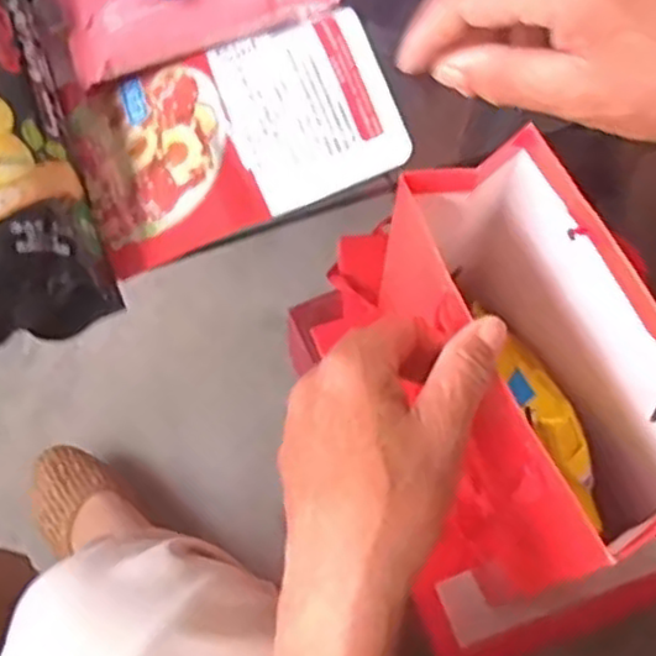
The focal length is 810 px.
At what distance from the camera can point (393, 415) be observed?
1.017ft

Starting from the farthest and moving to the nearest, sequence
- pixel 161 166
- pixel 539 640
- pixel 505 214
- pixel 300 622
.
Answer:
pixel 539 640
pixel 505 214
pixel 161 166
pixel 300 622

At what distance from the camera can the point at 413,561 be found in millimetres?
286

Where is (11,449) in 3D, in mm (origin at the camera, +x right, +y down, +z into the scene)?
(-324, 124, 825)

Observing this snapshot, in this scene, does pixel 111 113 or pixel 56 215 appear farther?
pixel 111 113

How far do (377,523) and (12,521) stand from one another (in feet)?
1.96

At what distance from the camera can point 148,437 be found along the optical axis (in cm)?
81.7

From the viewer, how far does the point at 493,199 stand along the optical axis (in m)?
0.46

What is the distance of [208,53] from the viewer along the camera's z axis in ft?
1.28

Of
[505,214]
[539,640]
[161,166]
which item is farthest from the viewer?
[539,640]

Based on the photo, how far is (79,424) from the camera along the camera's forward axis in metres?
0.84

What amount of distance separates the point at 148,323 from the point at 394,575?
65.3 centimetres

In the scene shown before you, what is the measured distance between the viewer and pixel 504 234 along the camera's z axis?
1.545ft

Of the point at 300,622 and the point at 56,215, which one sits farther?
the point at 56,215

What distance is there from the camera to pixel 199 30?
0.39 meters

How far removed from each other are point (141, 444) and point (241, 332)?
15.8cm

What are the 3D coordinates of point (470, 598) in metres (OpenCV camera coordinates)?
(0.095, 0.181, 0.562)

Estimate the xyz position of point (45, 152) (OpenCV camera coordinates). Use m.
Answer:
(-0.119, -0.074, 0.332)

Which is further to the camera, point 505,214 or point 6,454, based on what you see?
point 6,454

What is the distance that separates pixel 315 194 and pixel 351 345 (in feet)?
0.27

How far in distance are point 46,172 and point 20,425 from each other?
1.885 feet

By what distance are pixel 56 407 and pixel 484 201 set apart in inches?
21.95

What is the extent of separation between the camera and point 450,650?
55.2cm
